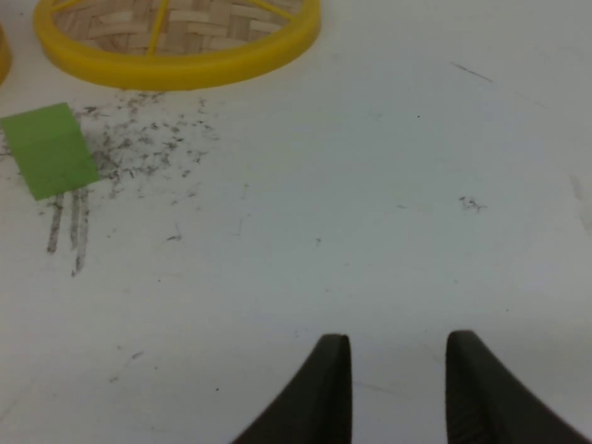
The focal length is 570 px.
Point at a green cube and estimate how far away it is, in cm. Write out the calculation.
Pixel: (48, 148)
Edges: (33, 110), (66, 191)
Apparent size = √((66 − 33)² + (191 − 110)²) = 87 px
Real size ≈ 4.6 cm
Depth = focal length × real size ÷ apparent size = 570 × 4.6 ÷ 87 = 30.1 cm
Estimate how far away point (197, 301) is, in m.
0.264
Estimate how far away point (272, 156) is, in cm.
34.5
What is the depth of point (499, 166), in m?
0.347
